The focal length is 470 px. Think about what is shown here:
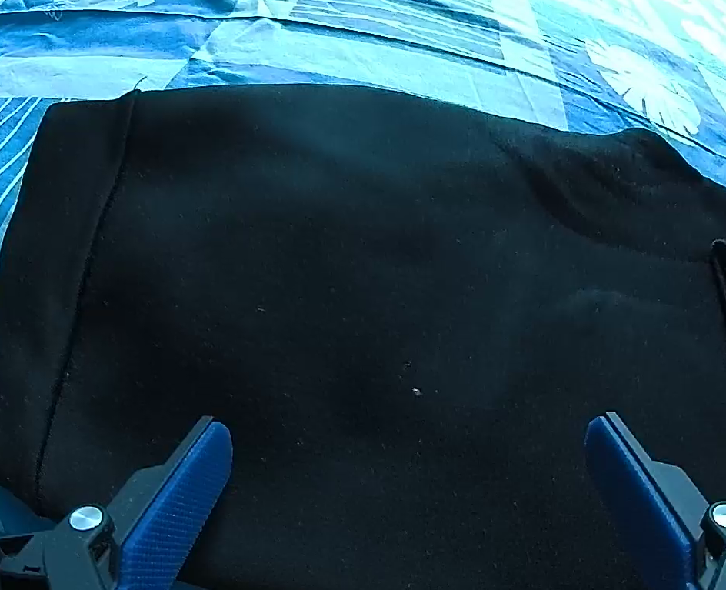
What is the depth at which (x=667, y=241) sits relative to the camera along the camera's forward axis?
20.2cm

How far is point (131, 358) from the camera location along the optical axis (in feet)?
0.42

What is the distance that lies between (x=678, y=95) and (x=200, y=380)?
439 mm

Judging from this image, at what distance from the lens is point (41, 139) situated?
0.15 meters

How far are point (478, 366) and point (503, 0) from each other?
356 mm

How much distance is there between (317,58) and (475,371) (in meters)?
0.20

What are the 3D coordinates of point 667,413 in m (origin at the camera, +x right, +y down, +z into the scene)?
(0.116, 0.046, 0.151)

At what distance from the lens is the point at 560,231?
0.606 ft

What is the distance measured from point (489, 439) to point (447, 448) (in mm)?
13

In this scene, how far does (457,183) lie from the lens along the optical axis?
7.02 inches

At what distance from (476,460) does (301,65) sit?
0.723 ft

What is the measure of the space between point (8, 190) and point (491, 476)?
9.03 inches

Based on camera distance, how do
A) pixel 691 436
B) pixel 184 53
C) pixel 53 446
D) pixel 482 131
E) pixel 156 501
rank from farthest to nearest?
pixel 184 53
pixel 482 131
pixel 691 436
pixel 53 446
pixel 156 501

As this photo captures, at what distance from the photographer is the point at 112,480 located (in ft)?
0.36

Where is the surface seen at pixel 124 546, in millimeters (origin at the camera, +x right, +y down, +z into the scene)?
(-42, 42, 65)

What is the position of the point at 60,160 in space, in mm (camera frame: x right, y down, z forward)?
(-119, -51, 153)

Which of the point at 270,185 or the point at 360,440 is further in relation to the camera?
the point at 270,185

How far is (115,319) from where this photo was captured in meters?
0.13

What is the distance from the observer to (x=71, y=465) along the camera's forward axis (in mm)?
108

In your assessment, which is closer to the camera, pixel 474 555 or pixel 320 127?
pixel 474 555

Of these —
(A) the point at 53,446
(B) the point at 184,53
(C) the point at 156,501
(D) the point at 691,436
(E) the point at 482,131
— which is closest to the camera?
(C) the point at 156,501

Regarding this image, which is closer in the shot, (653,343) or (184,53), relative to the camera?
(653,343)

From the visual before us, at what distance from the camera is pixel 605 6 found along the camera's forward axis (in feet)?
1.37
